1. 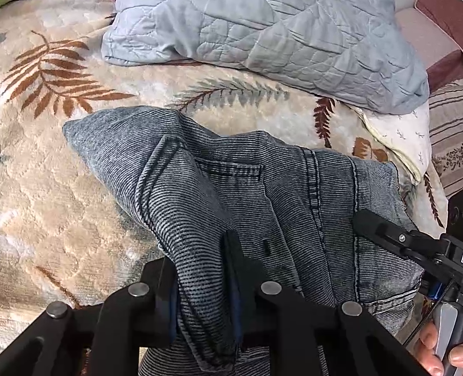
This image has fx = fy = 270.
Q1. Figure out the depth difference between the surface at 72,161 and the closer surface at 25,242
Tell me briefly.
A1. The surface at 72,161 is farther by 2.0 inches.

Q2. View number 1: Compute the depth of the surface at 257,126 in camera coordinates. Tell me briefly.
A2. I'd say 13.0 inches.

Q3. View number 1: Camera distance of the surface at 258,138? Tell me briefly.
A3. Depth: 6.7 inches.

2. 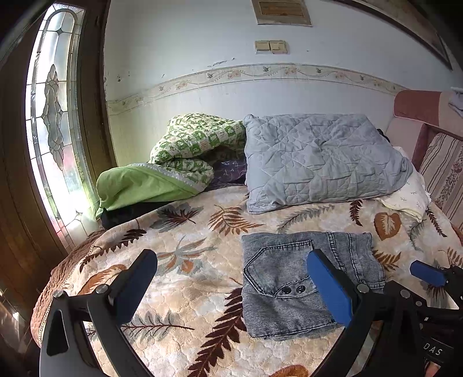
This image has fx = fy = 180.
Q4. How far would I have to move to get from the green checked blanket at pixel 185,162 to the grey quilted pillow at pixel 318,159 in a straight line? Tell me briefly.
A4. 17.9 inches

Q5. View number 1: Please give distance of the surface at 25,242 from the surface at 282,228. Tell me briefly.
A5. 6.8 inches

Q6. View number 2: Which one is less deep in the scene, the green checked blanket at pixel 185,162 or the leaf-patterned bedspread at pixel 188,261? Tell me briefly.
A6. That's the leaf-patterned bedspread.

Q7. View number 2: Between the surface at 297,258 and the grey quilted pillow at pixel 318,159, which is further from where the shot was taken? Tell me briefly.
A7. The grey quilted pillow at pixel 318,159 is deeper.

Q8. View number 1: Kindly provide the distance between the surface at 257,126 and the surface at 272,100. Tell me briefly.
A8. Looks like 2.7 inches.

